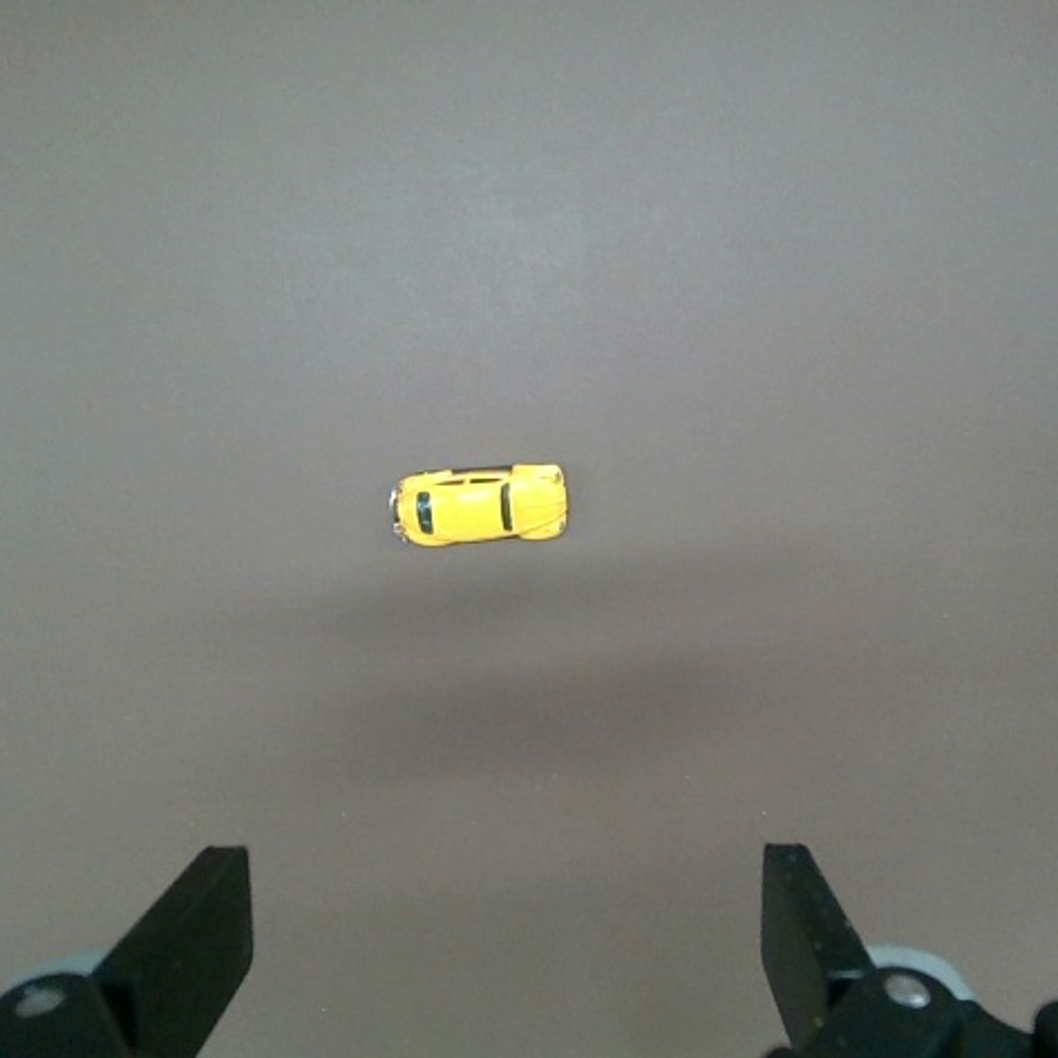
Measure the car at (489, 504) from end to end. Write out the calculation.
Actual size ≈ 11.0 cm
Edge pixels: (390, 510), (566, 500)
Size in the image = √((566 - 390)² + (510 - 500)²) = 176 px
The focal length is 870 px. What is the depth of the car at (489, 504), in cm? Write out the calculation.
Distance from the camera = focal length · actual size / size in the image = 870 · 11.0 / 176 = 54.4 cm
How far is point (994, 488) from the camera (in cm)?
57.1
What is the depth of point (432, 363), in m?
0.54
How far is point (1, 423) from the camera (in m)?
0.54
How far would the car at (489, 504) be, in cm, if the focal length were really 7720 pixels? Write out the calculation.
Distance from the camera = focal length · actual size / size in the image = 7720 · 11.0 / 176 = 482.5 cm
